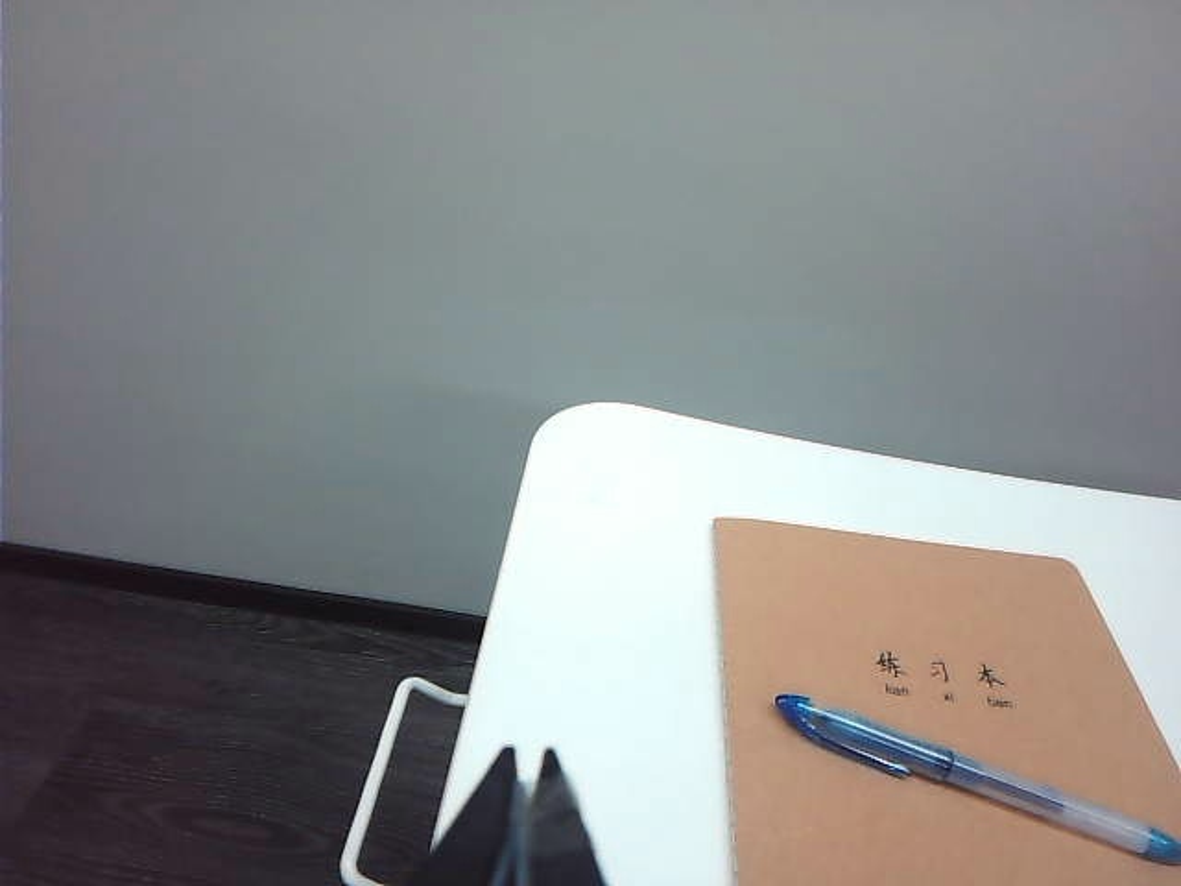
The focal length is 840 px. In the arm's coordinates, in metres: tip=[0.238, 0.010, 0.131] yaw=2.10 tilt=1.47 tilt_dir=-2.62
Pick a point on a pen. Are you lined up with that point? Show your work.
Pen: pixel (969, 778)
Going straight down, the gripper lands: below the image
Error right in the image ~ 0.154 m
Error up in the image ~ 0.131 m
Image right, in the arm's axes = (cos(yaw), sin(yaw)) = (cos(2.10), sin(2.10)) = (-0.505, 0.863)
Image up, in the arm's axes = (-sin(yaw), cos(yaw)) = (-0.863, -0.505)
Move = error right * image right + error up * image up = 0.154 * (-0.505, 0.863) + 0.131 * (-0.863, -0.505) = (-0.191, 0.067) m
New position = tip + move = (0.238, 0.010) + (-0.191, 0.067) = (0.047, 0.077) m
Length of the move = sqrt((-0.191)**2 + 0.067**2) = 0.202 m
Lined up (within 0.02 m)? 0.202 >= 0.02, so no
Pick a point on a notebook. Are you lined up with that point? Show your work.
Notebook: pixel (886, 630)
Going straight down, the gripper lands: below the image
Error right in the image ~ 0.144 m
Error up in the image ~ 0.204 m
Image right, in the arm's axes = (cos(yaw), sin(yaw)) = (cos(2.10), sin(2.10)) = (-0.505, 0.863)
Image up, in the arm's axes = (-sin(yaw), cos(yaw)) = (-0.863, -0.505)
Move = error right * image right + error up * image up = 0.144 * (-0.505, 0.863) + 0.204 * (-0.863, -0.505) = (-0.249, 0.021) m
New position = tip + move = (0.238, 0.010) + (-0.249, 0.021) = (-0.011, 0.031) m
Length of the move = sqrt((-0.249)**2 + 0.021**2) = 0.250 m
Lined up (within 0.02 m)? 0.250 >= 0.02, so no
